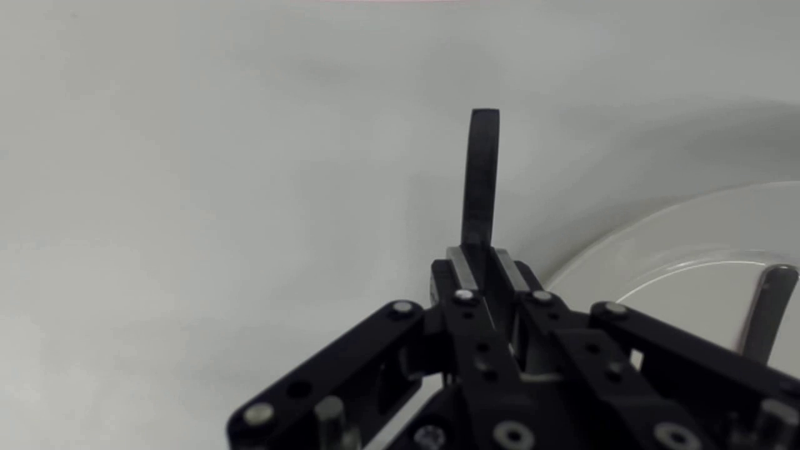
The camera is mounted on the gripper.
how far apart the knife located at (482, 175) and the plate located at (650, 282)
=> That's roughly 0.135 m.
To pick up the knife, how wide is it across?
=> Something like 0.012 m.
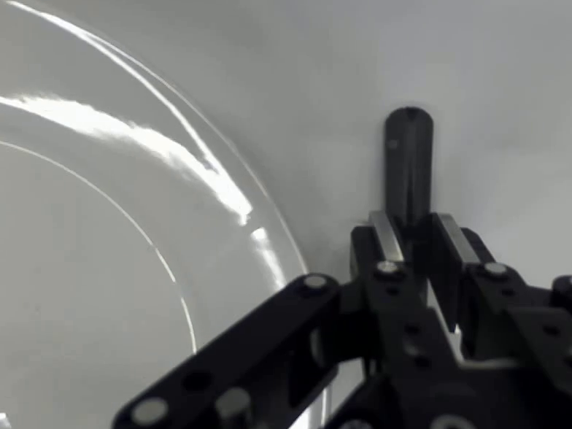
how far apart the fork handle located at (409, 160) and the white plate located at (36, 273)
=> That's roughly 0.138 m.
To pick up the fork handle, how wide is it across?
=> Something like 0.016 m.
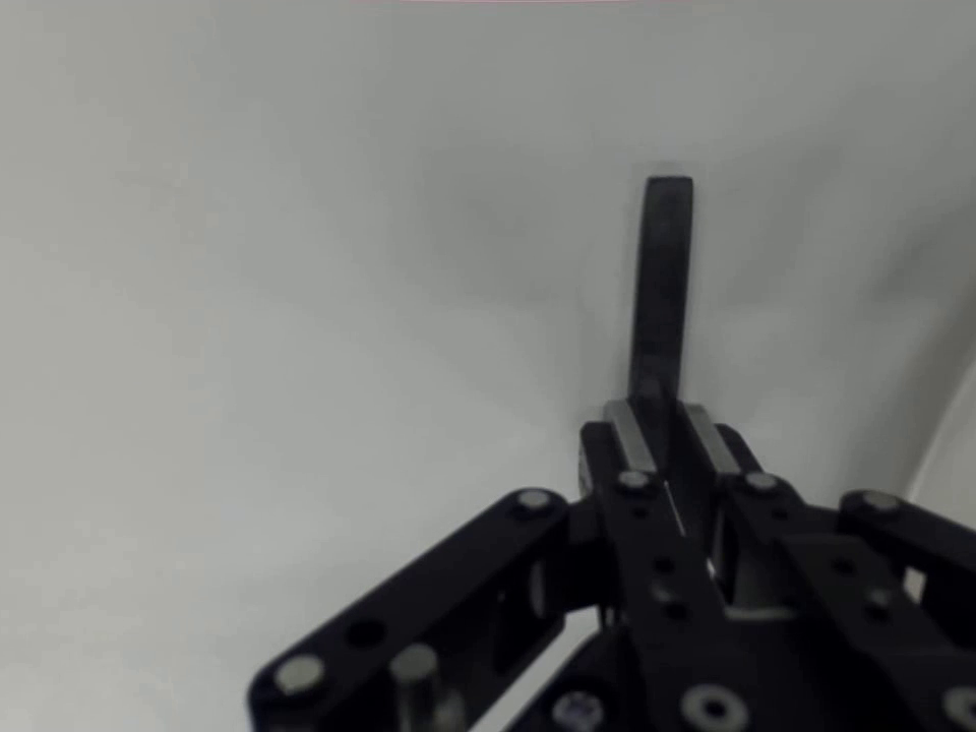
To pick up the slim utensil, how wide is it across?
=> Something like 0.012 m.
